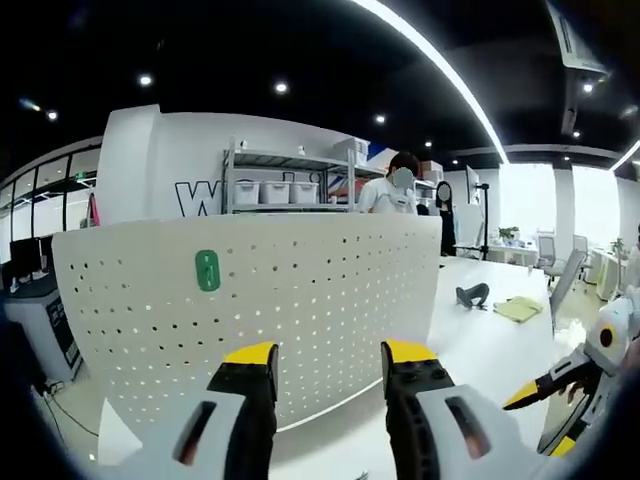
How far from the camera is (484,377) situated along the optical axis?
1.060 feet

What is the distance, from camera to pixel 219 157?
2196 millimetres

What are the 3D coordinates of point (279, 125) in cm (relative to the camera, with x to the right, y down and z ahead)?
(-64.0, -166.7, 256.6)

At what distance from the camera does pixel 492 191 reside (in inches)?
161.89

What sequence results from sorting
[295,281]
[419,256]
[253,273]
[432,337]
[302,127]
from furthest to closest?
[302,127], [432,337], [419,256], [295,281], [253,273]

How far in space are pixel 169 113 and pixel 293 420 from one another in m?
3.044

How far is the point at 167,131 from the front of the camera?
173.9 centimetres

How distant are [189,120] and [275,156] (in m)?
1.302

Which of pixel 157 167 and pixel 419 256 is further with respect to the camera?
pixel 157 167

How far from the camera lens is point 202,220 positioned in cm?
18.8

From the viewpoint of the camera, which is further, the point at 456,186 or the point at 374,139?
the point at 456,186

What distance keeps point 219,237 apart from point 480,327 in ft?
2.624

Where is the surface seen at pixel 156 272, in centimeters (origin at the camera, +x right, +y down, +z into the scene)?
(-17.2, 2.8, 16.3)

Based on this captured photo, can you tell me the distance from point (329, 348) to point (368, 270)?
13.9 centimetres

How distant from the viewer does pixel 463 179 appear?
4.524 m

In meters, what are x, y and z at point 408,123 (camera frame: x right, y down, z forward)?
(1.571, -2.299, 3.302)

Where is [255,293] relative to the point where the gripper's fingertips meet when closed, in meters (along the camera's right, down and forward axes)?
(-0.078, 0.005, 0.105)

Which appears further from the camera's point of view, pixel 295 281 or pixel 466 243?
pixel 466 243

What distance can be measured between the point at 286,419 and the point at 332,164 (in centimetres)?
266.7

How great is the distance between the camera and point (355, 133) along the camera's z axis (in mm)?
3324

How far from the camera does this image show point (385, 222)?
1.116 feet

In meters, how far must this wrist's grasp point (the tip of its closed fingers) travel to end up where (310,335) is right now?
0.174

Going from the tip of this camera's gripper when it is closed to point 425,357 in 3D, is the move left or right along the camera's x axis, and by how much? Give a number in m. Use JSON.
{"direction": "right", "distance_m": 0.042}

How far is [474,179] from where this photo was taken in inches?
66.16

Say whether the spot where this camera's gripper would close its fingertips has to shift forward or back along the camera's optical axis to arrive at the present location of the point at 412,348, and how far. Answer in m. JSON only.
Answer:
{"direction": "back", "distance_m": 0.048}

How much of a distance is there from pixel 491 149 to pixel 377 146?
2.957 m

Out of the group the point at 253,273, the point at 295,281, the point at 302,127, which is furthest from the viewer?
the point at 302,127
